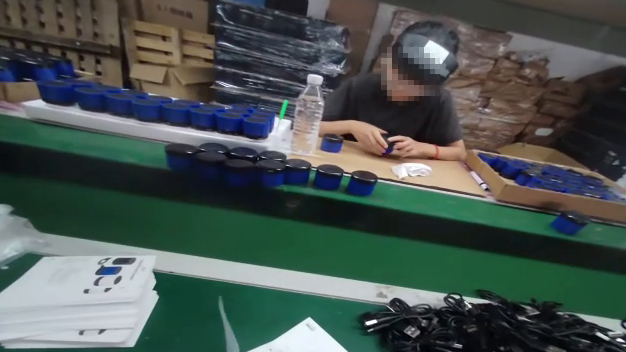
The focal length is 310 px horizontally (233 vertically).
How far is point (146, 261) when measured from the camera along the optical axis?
352 mm

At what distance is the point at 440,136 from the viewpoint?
1.065m

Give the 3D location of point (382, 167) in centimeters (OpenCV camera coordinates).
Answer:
(18.8, -2.9, 84.5)

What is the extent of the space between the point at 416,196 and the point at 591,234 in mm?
477

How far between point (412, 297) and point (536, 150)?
12.882 feet

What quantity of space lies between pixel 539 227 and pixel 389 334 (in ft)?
2.011

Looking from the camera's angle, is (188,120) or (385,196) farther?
(188,120)

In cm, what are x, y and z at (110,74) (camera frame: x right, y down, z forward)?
(-182.5, -117.9, 339.4)

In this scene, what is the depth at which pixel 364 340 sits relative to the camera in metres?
0.312

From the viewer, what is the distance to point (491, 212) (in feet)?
2.325

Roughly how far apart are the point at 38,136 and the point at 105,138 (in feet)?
0.364

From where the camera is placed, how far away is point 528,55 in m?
3.320

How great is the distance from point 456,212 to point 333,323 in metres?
0.488

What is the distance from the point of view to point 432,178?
810mm

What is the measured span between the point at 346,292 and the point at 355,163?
549 mm

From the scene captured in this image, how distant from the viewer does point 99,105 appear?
31.44 inches

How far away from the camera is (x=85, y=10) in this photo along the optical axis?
3.202 m

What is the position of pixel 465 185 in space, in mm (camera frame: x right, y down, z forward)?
(411, 32, 812)

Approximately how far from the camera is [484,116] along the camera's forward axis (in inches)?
146.23

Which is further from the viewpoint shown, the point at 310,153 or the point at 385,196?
the point at 310,153
